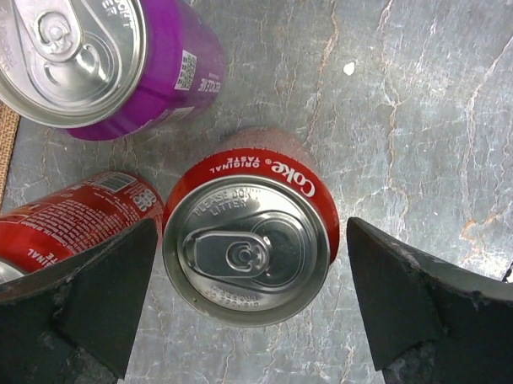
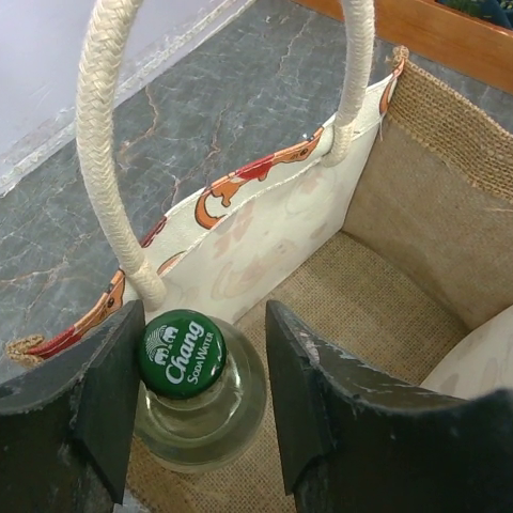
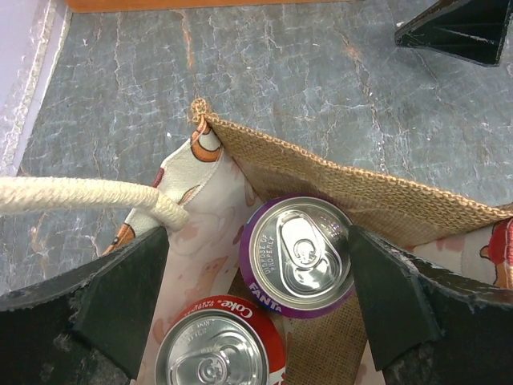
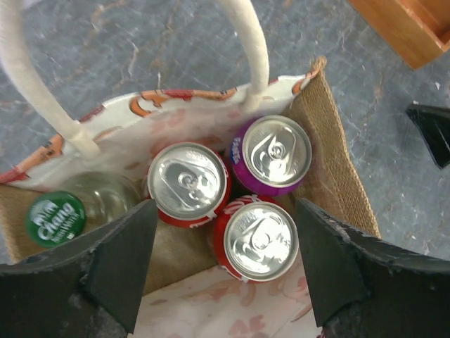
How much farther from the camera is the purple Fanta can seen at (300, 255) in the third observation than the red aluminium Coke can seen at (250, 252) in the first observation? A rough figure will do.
45 millimetres.

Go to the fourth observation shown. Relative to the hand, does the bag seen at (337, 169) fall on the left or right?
Right.

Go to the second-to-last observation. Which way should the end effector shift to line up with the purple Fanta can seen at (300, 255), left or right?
Right.

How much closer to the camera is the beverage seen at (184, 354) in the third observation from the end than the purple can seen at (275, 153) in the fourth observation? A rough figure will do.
80 millimetres.

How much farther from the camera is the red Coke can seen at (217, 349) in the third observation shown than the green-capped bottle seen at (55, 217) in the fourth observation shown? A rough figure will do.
20 millimetres.

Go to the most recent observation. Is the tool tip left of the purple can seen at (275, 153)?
Yes.

